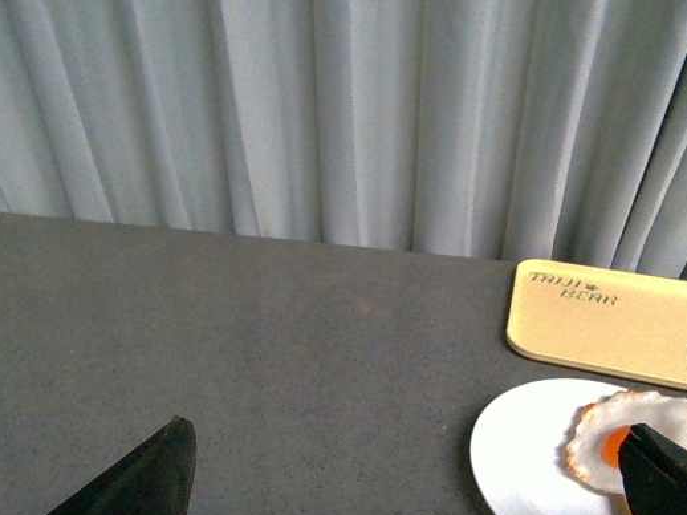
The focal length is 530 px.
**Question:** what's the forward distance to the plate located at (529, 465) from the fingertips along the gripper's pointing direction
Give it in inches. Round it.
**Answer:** 9 in

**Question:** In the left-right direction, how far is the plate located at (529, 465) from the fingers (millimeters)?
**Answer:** right 125 mm

